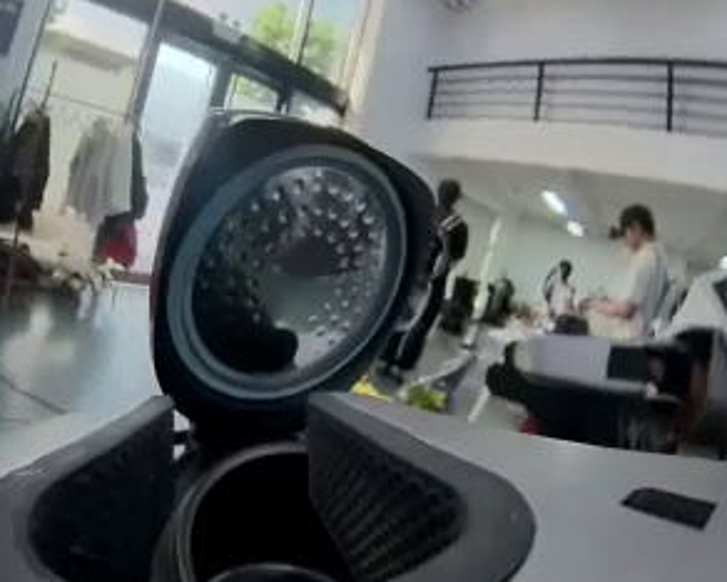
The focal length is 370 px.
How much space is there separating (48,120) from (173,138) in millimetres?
1295

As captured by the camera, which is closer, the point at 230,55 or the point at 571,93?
the point at 230,55

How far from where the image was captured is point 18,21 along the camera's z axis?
141.1 cm

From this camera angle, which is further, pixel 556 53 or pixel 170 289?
pixel 556 53

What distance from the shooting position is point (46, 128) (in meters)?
1.677

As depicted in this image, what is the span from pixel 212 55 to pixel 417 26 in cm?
309.7

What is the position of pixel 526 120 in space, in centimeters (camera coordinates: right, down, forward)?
(205.1, -193.5, 433.5)

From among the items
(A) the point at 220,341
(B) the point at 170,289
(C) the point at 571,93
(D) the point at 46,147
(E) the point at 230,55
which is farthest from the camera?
(C) the point at 571,93

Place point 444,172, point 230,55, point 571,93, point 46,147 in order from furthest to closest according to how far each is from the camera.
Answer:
point 444,172
point 571,93
point 230,55
point 46,147

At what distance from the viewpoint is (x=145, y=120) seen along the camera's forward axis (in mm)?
2644

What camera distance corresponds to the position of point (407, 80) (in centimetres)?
470.8

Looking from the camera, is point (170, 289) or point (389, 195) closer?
point (170, 289)

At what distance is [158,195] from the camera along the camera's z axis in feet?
9.763

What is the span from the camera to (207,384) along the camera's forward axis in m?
0.280

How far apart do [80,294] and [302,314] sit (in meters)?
2.588

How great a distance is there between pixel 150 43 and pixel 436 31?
420.6 cm

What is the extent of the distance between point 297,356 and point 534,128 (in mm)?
4871

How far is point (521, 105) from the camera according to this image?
4.427 meters

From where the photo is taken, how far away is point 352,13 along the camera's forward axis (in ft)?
13.295

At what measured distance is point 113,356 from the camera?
1.904 meters

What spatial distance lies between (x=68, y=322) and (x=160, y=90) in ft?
7.026

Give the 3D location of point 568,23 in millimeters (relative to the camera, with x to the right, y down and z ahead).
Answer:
(2747, -3048, 3932)

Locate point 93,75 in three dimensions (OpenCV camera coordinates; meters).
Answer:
(-2.069, -1.691, 2.142)
